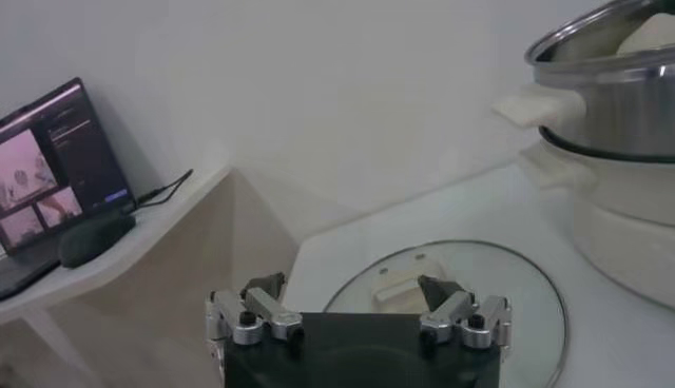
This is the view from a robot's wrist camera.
Compute the depth of the laptop at (53, 158) in camera coordinates. (in centimeters) Digits only.
Answer:
66.9
Looking at this photo, what's the depth of the dark mouse at (96, 237) in centimeters? Digits only.
Answer:
45.1
In terms of distance from the camera, by what margin does point (308, 78) exceed point (534, 199) in centimeters? Digits only.
Answer:
10.9
At what distance from the camera does point (105, 125) appear in centimeters? Digits only.
Answer:
68.2
Distance from camera: which is greater, point (612, 191) or point (39, 307)?
Answer:
point (39, 307)
